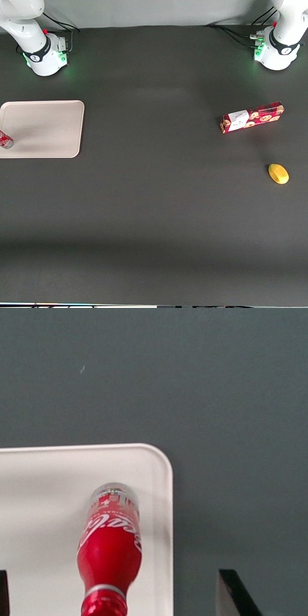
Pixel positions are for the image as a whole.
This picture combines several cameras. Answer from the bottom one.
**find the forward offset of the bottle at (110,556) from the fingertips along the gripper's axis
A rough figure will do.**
8 centimeters

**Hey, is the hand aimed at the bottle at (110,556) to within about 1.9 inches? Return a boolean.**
True

